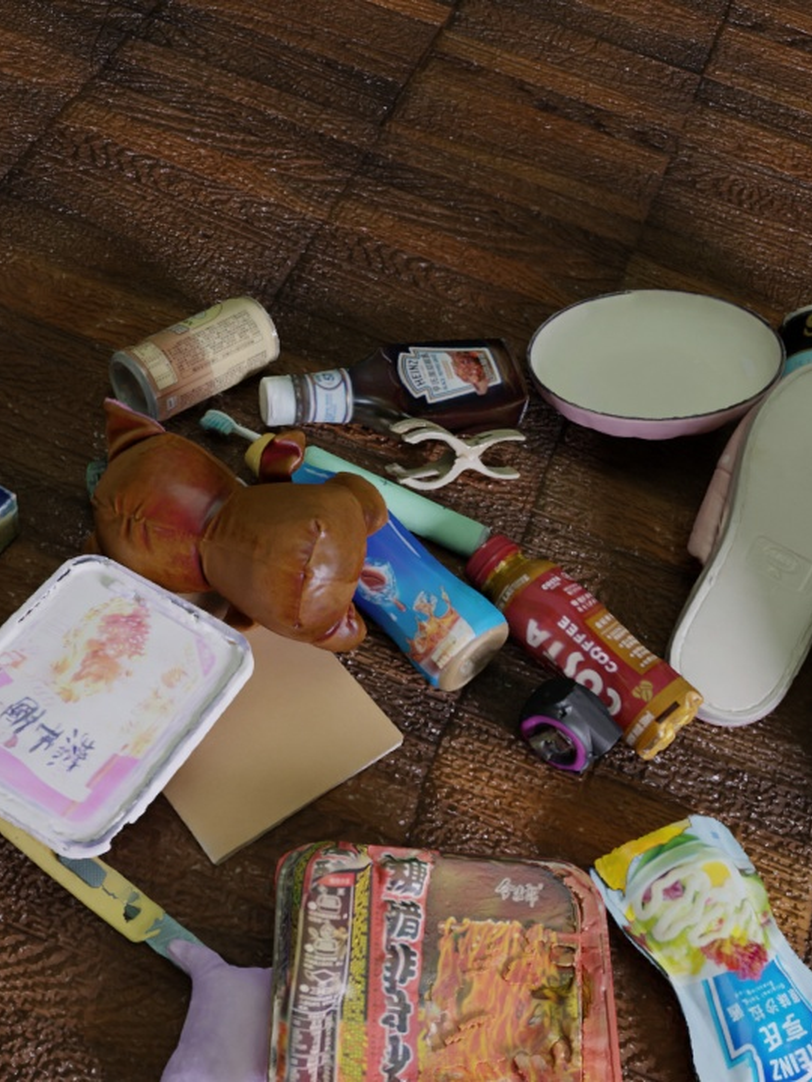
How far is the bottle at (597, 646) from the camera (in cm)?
91.0
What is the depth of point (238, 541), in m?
0.81
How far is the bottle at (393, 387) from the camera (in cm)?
102.5
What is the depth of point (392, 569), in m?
0.89
